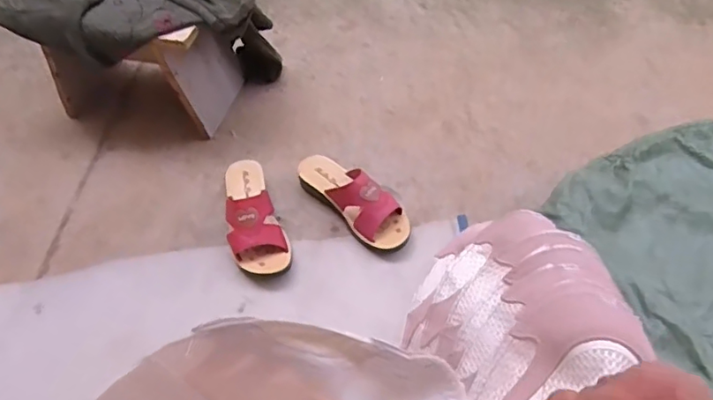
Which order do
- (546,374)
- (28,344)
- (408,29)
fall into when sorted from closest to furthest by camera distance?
(546,374) < (28,344) < (408,29)

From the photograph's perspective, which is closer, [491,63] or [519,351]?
[519,351]

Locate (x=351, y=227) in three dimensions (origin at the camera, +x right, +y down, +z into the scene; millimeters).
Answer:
(-8, 44, 911)

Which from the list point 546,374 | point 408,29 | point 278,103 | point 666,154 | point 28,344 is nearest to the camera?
point 546,374

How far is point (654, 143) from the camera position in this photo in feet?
3.32

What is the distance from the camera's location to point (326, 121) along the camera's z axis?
1080mm

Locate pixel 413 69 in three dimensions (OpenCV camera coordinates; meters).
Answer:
(0.115, -0.265, 1.175)

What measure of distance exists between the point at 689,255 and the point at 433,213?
15.40 inches

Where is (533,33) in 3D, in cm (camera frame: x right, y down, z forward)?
(37.7, -35.6, 123.8)

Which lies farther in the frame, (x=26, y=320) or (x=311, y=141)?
(x=311, y=141)

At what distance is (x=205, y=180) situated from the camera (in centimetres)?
99.2

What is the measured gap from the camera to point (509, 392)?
333 millimetres

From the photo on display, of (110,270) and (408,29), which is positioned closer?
(110,270)

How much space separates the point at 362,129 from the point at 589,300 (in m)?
0.77

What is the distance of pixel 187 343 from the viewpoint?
0.31 meters

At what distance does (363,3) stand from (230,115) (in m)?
0.43

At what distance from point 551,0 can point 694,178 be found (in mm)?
567

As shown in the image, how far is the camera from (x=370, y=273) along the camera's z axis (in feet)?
2.89

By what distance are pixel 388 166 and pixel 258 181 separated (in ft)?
0.75

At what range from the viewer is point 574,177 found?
0.90m

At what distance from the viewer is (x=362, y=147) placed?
1038 mm

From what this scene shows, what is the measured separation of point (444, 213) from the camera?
937 millimetres

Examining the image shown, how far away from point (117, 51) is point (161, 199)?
245 millimetres
